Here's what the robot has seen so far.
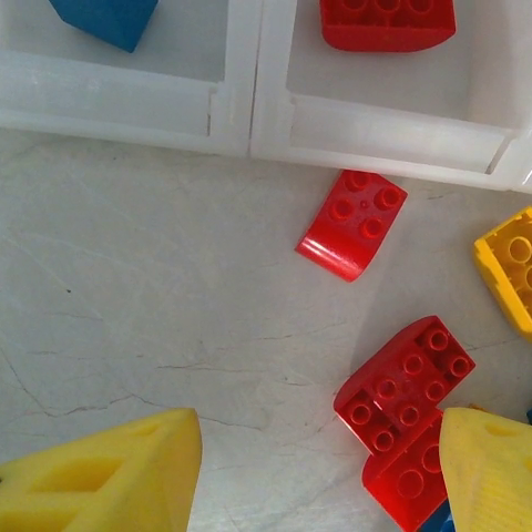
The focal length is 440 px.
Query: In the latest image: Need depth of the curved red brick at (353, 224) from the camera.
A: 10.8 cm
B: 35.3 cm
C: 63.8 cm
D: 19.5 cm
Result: D
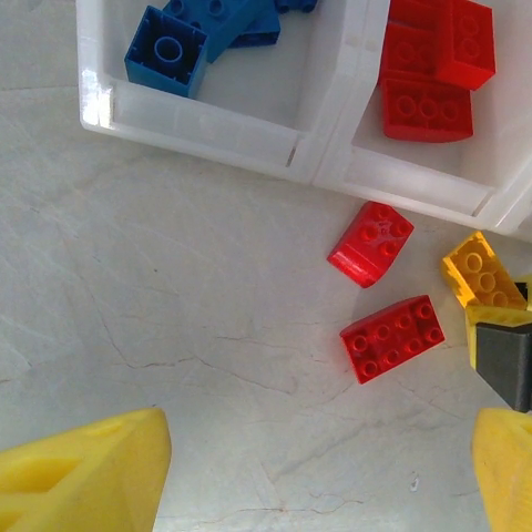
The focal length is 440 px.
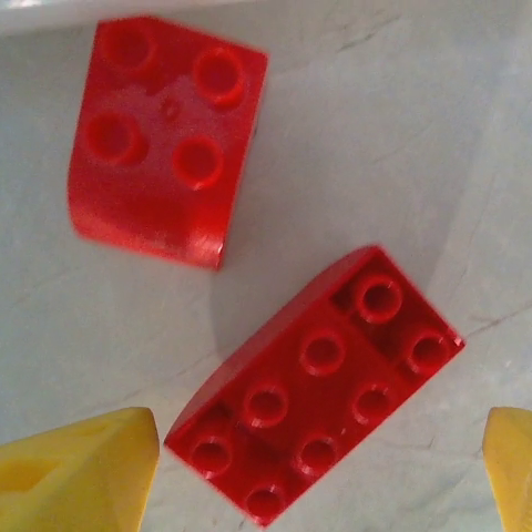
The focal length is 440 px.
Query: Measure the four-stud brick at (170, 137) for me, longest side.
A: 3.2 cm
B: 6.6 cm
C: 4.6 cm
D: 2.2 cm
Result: C
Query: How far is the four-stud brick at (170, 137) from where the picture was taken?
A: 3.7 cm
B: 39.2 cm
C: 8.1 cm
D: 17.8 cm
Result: C
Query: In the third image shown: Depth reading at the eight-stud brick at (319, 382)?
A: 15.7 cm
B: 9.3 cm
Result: B
